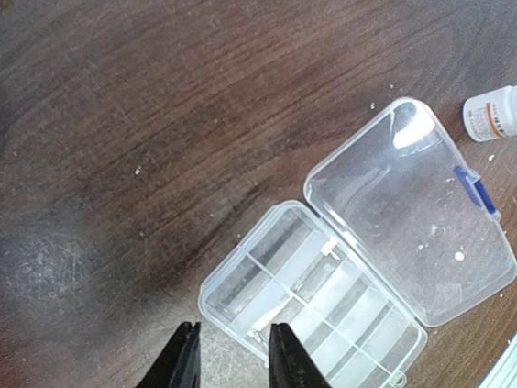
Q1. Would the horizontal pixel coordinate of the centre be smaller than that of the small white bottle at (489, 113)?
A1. yes

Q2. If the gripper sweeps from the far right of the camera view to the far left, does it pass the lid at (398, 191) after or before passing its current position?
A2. before

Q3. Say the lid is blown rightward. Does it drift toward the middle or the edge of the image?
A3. the edge

